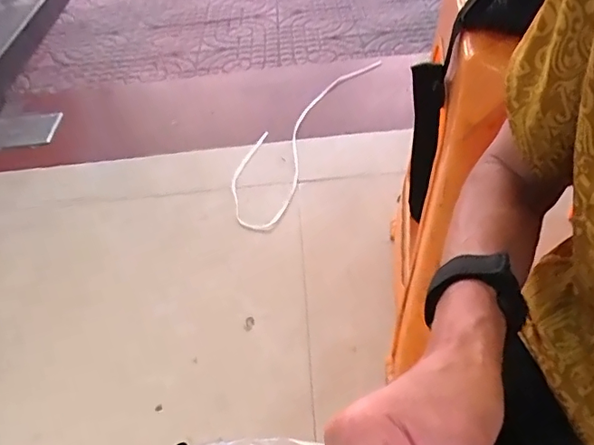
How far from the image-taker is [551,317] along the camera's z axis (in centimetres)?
34.7

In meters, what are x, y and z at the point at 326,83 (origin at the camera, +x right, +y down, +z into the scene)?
(0.073, -0.344, 1.290)

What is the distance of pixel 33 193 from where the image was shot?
1.13 m

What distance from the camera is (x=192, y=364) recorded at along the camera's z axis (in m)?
0.80

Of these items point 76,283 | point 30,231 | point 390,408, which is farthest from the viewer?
point 30,231

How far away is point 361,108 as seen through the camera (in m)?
1.22

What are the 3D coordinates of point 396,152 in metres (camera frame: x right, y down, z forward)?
(0.213, -0.151, 1.119)

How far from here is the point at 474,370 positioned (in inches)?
8.53

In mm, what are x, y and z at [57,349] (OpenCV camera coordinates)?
(-378, 201, 822)

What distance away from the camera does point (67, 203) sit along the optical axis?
3.407 feet

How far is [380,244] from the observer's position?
0.96 metres

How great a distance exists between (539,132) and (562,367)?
0.15 metres

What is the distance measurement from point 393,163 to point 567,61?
81.3 centimetres

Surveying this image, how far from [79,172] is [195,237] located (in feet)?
1.17

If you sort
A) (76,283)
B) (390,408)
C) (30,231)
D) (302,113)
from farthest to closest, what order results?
(302,113) > (30,231) > (76,283) > (390,408)

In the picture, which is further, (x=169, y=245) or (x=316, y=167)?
(x=316, y=167)

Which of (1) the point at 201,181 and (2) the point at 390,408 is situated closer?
(2) the point at 390,408

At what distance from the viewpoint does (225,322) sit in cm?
83.6

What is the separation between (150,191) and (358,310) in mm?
569

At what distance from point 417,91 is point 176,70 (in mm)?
1155

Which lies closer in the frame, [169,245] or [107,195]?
[169,245]

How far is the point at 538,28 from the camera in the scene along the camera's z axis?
0.31 metres

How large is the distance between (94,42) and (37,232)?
1.00m
